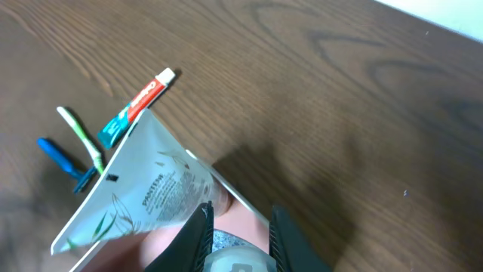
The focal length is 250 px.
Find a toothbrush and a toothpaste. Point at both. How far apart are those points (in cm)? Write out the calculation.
Toothbrush: pixel (96, 157), depth ≈ 34.6 cm
Toothpaste: pixel (115, 129), depth ≈ 35.2 cm
Gap across the image ≈ 4.6 cm
Depth gap = 35.2 - 34.6 = 0.6 cm
Straight-line distance = √(gap across the image² + depth gap²) = √(4.6² + 0.6²) = 4.6 cm
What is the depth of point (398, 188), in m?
0.287
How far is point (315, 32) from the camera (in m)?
0.367
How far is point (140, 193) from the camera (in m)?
0.142
